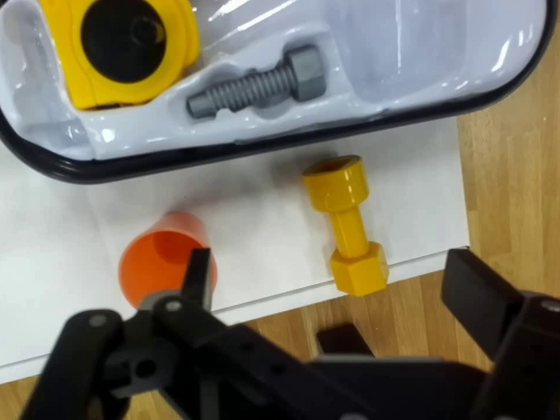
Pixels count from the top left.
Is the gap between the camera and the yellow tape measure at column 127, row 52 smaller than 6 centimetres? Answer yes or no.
no
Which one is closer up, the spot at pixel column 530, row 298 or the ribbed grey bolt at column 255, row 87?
spot at pixel column 530, row 298
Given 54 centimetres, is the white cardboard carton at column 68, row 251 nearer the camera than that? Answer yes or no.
yes
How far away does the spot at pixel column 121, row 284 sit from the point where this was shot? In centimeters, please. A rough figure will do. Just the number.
18
